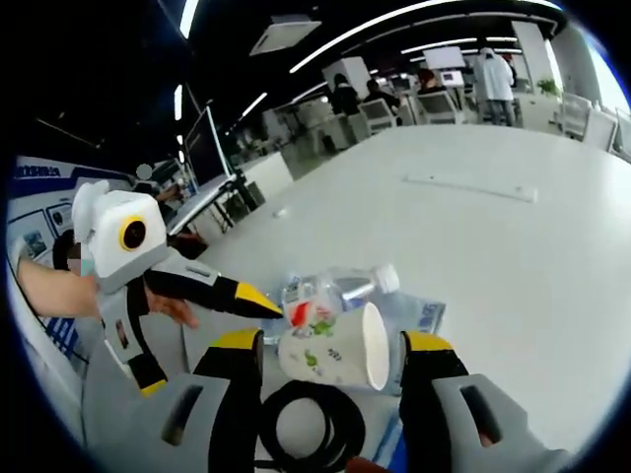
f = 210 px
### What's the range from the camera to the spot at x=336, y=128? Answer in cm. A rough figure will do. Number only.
397

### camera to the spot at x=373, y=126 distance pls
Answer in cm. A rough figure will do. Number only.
278

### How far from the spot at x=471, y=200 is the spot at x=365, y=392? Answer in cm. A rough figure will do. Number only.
34

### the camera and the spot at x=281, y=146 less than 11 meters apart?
yes

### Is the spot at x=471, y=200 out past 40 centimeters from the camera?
no

